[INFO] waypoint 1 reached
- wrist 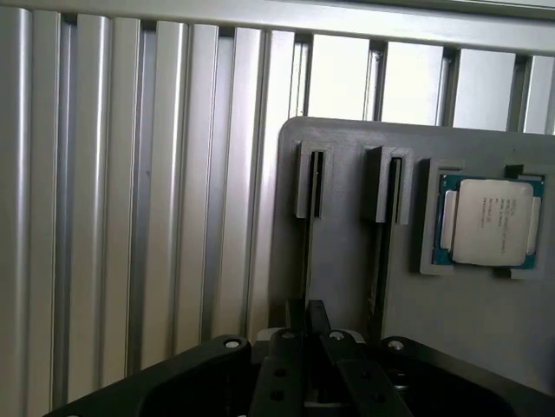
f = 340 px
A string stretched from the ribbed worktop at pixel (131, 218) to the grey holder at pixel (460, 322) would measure 0.18m.
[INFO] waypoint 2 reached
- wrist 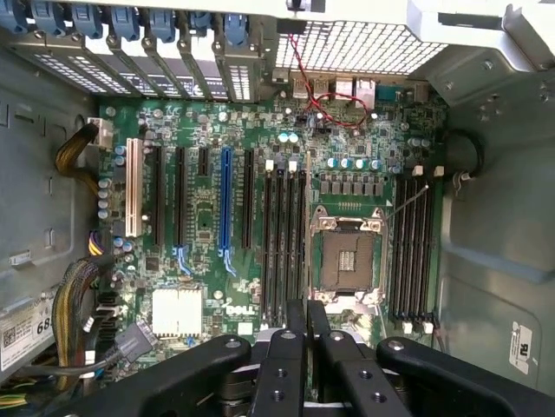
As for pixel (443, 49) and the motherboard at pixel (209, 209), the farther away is the motherboard at pixel (209, 209).
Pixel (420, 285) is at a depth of 0.33m.
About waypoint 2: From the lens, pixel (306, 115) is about 0.32m away.
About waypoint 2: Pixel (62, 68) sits 0.23m from the camera.
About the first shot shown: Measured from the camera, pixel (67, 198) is 0.18m away.
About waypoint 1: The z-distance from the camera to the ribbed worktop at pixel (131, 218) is 0.18m.
